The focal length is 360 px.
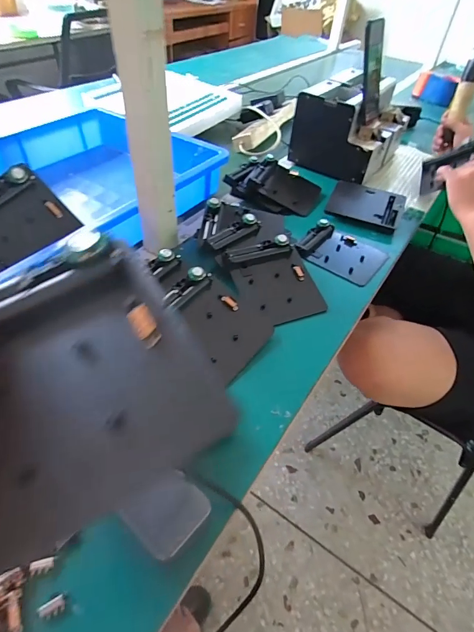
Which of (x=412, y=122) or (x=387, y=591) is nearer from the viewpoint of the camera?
(x=387, y=591)

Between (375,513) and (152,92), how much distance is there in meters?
1.155

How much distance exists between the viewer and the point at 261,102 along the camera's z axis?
0.973 m

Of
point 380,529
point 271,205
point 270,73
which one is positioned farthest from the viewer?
point 270,73

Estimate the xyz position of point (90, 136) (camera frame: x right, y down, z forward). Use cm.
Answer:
(-33.3, -40.8, 81.4)

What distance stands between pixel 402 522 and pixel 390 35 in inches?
90.20

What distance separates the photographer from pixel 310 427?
122.2 cm

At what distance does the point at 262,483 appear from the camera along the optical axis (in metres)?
1.077

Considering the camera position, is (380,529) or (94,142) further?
(380,529)

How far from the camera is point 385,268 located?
577mm

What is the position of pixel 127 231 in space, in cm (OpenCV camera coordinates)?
(-17.6, -13.6, 57.4)

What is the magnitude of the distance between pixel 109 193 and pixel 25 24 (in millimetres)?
1984

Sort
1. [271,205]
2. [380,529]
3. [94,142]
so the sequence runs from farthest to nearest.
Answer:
[380,529] → [94,142] → [271,205]

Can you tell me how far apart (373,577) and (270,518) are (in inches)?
11.47

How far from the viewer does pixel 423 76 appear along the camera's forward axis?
126.0 cm

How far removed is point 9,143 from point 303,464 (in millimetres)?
1108

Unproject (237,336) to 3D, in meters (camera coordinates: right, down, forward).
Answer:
(0.001, 0.026, 0.441)

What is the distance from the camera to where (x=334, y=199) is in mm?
700

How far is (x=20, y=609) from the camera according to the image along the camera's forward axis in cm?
26.5

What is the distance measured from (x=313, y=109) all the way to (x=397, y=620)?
3.919 feet

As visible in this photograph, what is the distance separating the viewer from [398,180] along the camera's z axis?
2.609 feet

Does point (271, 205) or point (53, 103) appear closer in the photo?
point (271, 205)

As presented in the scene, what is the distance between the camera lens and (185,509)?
0.898 ft
